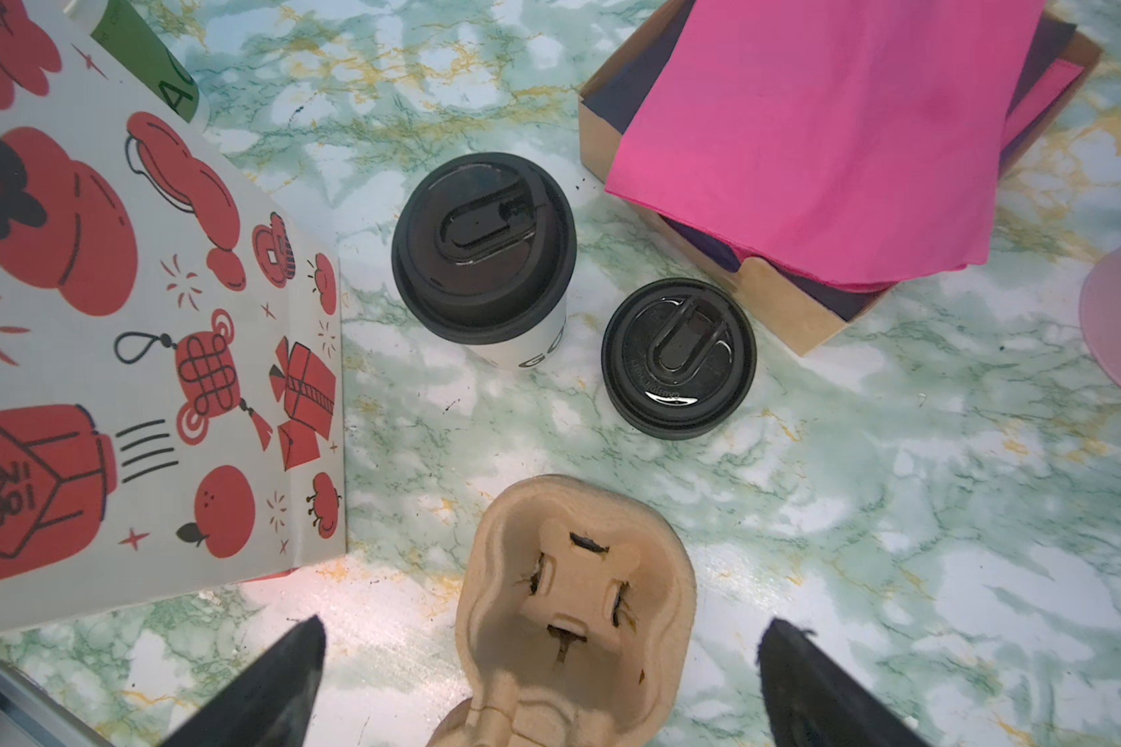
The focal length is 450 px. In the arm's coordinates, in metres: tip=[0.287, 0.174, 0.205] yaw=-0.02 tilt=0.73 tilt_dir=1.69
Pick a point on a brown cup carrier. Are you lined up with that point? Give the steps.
Brown cup carrier: pixel (576, 605)
Going straight down, the gripper lands at: (568, 563)
Error right in the picture ≈ 0.003 m
Error up in the picture ≈ -0.021 m
Picture right, in the arm's axes = (cos(yaw), sin(yaw)) = (cos(-0.02), sin(-0.02)) = (1.000, -0.020)
Picture up, in the arm's axes = (-sin(yaw), cos(yaw)) = (0.020, 1.000)
Move = error right * picture right + error up * picture up = 0.003 * (1.000, -0.020) + (-0.021) * (0.020, 1.000) = (0.003, -0.021) m
Goal = tip + move = (0.287, 0.174) + (0.003, -0.021) = (0.290, 0.153) m
Length of the move = sqrt(0.003^2 + (-0.021)^2) = 0.021 m
Lined up (within 0.02 m)? 0.021 >= 0.02, so no
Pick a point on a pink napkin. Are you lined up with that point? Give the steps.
Pink napkin: pixel (813, 139)
Going straight down, the gripper lands at: (568, 563)
Error right in the picture ≈ 0.144 m
Error up in the picture ≈ 0.218 m
Picture right, in the arm's axes = (cos(yaw), sin(yaw)) = (cos(-0.02), sin(-0.02)) = (1.000, -0.020)
Picture up, in the arm's axes = (-sin(yaw), cos(yaw)) = (0.020, 1.000)
Move = error right * picture right + error up * picture up = 0.144 * (1.000, -0.020) + 0.218 * (0.020, 1.000) = (0.148, 0.215) m
Goal = tip + move = (0.287, 0.174) + (0.148, 0.215) = (0.435, 0.389) m
Length of the move = sqrt(0.148^2 + 0.215^2) = 0.261 m
Lined up (within 0.02 m)? 0.261 >= 0.02, so no
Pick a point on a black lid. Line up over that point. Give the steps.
Black lid: pixel (679, 346)
Going straight down, the gripper lands at: (568, 563)
Error right in the picture ≈ 0.065 m
Error up in the picture ≈ 0.110 m
Picture right, in the arm's axes = (cos(yaw), sin(yaw)) = (cos(-0.02), sin(-0.02)) = (1.000, -0.020)
Picture up, in the arm's axes = (-sin(yaw), cos(yaw)) = (0.020, 1.000)
Move = error right * picture right + error up * picture up = 0.065 * (1.000, -0.020) + 0.110 * (0.020, 1.000) = (0.067, 0.109) m
Goal = tip + move = (0.287, 0.174) + (0.067, 0.109) = (0.354, 0.283) m
Length of the move = sqrt(0.067^2 + 0.109^2) = 0.128 m
Already lined up (within 0.02 m)? 0.128 >= 0.02, so no
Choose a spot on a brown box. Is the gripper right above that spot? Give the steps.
Brown box: pixel (790, 312)
Going straight down, the gripper lands at: (568, 563)
Error right in the picture ≈ 0.130 m
Error up in the picture ≈ 0.130 m
Picture right, in the arm's axes = (cos(yaw), sin(yaw)) = (cos(-0.02), sin(-0.02)) = (1.000, -0.020)
Picture up, in the arm's axes = (-sin(yaw), cos(yaw)) = (0.020, 1.000)
Move = error right * picture right + error up * picture up = 0.130 * (1.000, -0.020) + 0.130 * (0.020, 1.000) = (0.133, 0.127) m
Goal = tip + move = (0.287, 0.174) + (0.133, 0.127) = (0.420, 0.301) m
Length of the move = sqrt(0.133^2 + 0.127^2) = 0.184 m
Lined up (within 0.02 m)? 0.184 >= 0.02, so no
